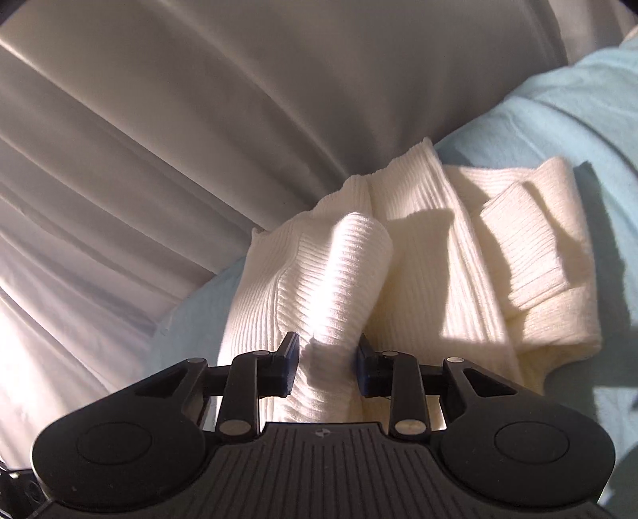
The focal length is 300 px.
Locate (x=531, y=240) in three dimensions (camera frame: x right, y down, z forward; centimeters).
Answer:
(10.9, -1.6, 12.6)

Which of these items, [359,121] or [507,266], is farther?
[359,121]

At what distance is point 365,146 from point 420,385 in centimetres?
34.0

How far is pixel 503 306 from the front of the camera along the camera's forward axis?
12.4 centimetres

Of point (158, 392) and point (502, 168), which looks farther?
point (502, 168)

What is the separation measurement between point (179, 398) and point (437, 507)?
6.2cm

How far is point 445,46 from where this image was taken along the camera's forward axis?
0.761 feet

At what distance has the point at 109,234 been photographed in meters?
0.471

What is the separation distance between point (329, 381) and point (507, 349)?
0.080 meters

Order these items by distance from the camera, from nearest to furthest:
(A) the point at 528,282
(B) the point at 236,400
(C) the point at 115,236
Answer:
(B) the point at 236,400
(A) the point at 528,282
(C) the point at 115,236

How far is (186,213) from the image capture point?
0.437 metres

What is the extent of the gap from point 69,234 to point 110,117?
35.2 centimetres

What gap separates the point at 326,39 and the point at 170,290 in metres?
0.577

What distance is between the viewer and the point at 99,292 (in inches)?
24.12

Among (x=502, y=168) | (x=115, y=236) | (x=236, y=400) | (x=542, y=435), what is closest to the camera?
(x=542, y=435)

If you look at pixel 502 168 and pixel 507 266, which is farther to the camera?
pixel 502 168

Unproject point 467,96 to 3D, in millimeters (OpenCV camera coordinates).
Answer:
(172, -208, 279)

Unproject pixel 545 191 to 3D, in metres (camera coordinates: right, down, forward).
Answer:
(0.127, -0.045, 0.130)

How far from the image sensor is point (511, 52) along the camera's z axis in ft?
0.701

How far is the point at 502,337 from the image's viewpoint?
11.4 centimetres

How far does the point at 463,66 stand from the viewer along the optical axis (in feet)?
0.810

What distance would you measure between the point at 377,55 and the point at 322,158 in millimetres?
158

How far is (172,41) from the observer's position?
0.227m
